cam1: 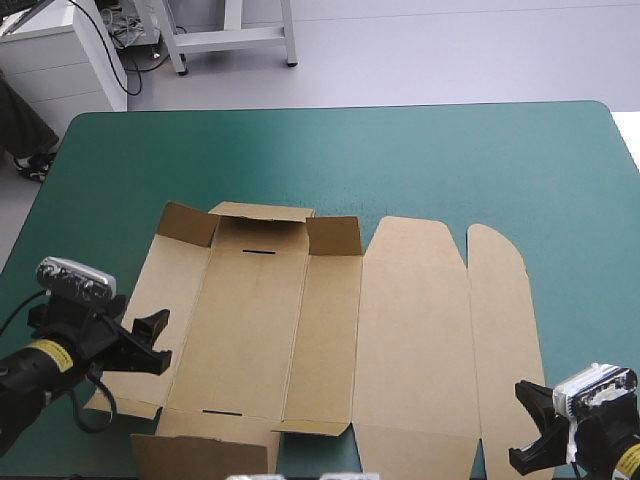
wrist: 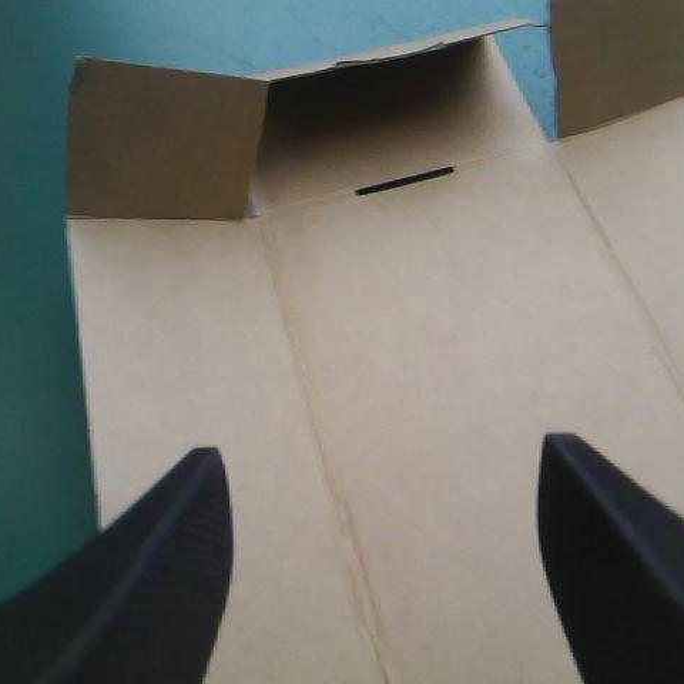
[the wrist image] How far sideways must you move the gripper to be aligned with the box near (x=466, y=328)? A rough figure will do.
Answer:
Right 5 cm.
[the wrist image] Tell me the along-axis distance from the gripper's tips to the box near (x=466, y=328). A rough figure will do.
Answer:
23 cm.
